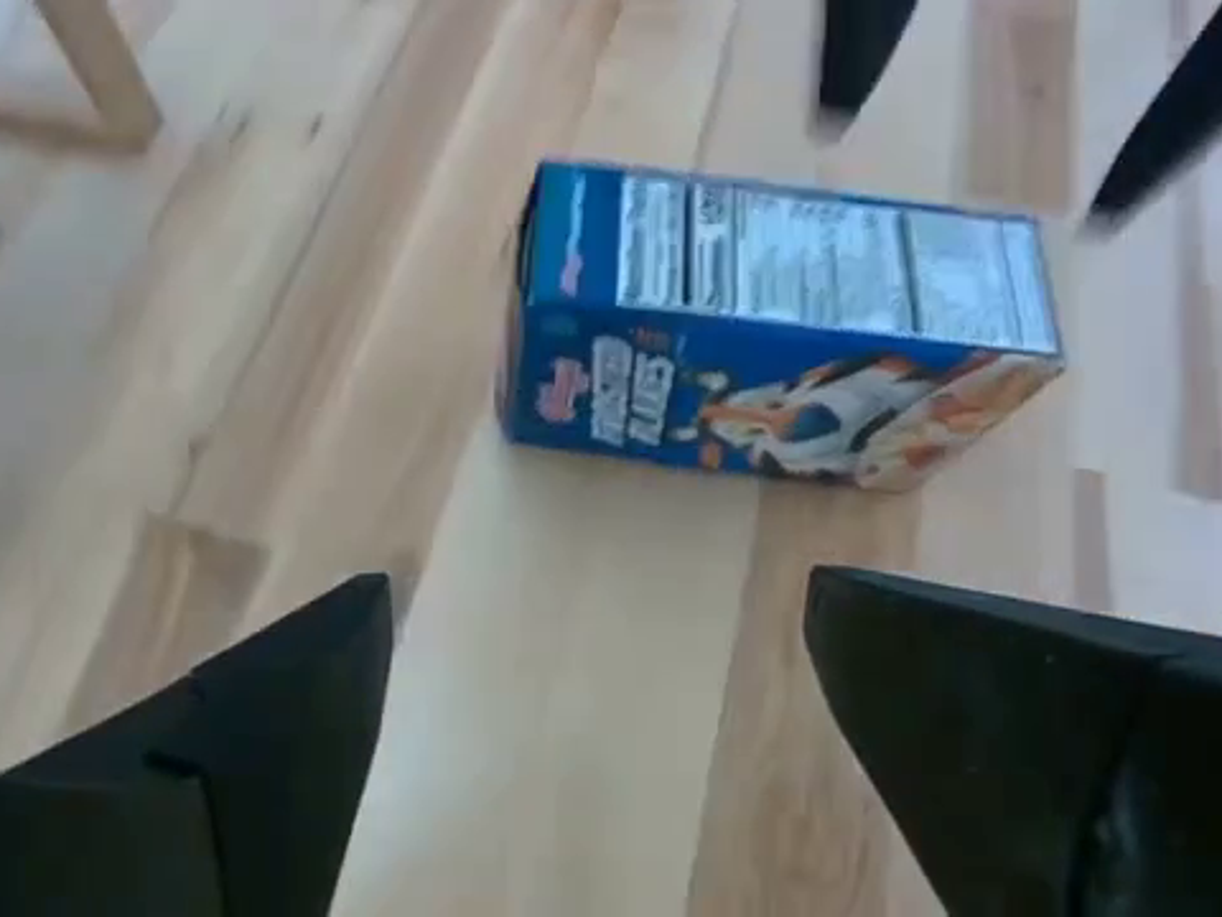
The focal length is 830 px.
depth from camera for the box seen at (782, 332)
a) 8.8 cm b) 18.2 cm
b) 18.2 cm
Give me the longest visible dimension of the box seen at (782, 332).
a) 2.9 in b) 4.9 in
b) 4.9 in
